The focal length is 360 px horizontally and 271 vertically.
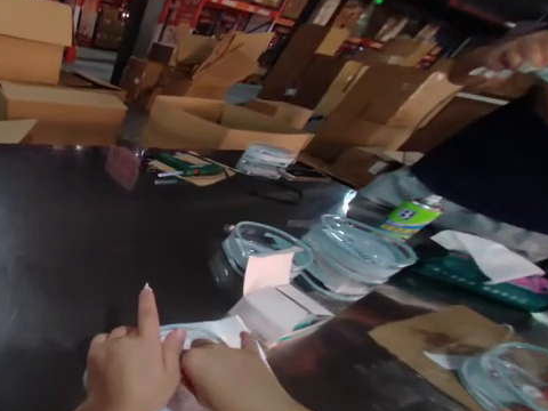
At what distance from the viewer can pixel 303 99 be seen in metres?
6.49

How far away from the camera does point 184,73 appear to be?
4.18 meters

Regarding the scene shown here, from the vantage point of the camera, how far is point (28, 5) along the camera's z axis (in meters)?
1.53

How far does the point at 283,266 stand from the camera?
596 millimetres

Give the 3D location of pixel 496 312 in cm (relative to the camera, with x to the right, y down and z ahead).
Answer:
(42.7, 31.5, 105.4)

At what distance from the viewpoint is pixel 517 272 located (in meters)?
0.99

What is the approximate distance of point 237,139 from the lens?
172.7cm

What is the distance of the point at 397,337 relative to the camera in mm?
702

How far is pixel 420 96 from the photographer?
12.482 feet

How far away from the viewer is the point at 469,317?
86.8 centimetres

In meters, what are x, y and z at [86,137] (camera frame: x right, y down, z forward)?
(-0.912, -0.505, 1.788)

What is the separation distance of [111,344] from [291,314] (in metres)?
0.29

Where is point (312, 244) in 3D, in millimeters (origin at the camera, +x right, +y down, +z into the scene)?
(62, 97, 767)
